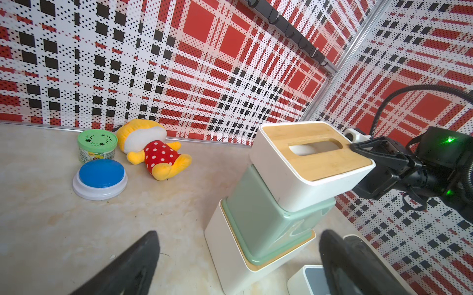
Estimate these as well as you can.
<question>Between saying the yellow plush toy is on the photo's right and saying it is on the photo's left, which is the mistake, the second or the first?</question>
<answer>The first</answer>
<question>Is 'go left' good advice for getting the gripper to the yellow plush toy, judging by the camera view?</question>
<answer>Yes</answer>
